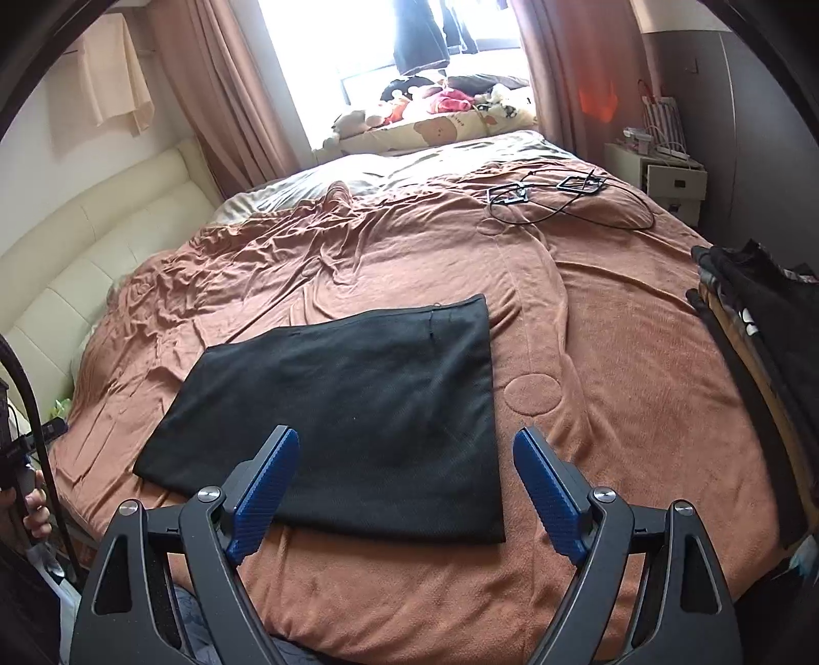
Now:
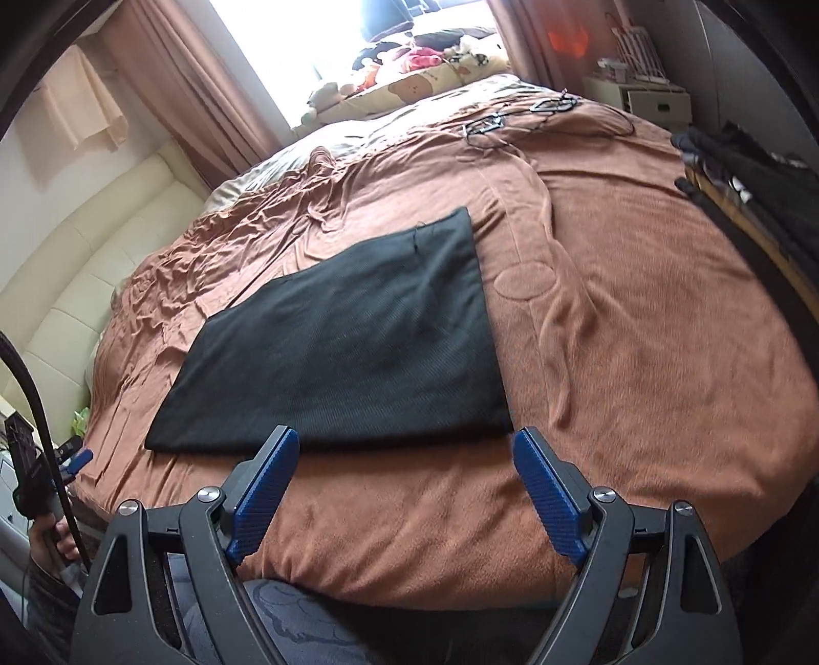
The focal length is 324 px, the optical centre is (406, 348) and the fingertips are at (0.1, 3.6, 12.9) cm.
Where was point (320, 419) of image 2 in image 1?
[327, 500]
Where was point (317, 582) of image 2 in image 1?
[317, 643]
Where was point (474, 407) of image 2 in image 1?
[475, 519]
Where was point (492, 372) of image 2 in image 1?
[494, 488]
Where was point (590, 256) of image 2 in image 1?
[596, 375]
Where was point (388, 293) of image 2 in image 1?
[400, 381]
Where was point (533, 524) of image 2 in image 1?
[511, 614]
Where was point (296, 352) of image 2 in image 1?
[303, 422]
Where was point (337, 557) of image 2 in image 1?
[338, 625]
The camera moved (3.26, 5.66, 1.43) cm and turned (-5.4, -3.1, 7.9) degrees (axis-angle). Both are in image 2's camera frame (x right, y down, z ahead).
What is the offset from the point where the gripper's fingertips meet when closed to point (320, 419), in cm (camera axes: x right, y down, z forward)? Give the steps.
Match in image 1: (327, 500)
Lens distortion: too large to triangulate
Depth by eye ≈ 25.4 cm
Right of the camera ≈ -7.1 cm
Down from the camera ≈ 5.8 cm
From the fingertips = (right, down, depth) - fingertips = (-7.1, 5.8, 25.4) - (0.1, 3.6, 12.9) = (-7.2, 2.2, 12.5) cm
Between the fingers? no
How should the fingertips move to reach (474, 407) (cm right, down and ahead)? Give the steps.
Match in image 1: (475, 519)
Lens distortion: too large to triangulate
Depth by eye ≈ 20.2 cm
Right of the camera ≈ 4.4 cm
Down from the camera ≈ 3.8 cm
From the fingertips = (right, down, depth) - fingertips = (4.4, 3.8, 20.2) - (0.1, 3.6, 12.9) = (4.3, 0.2, 7.3) cm
Between the fingers? no
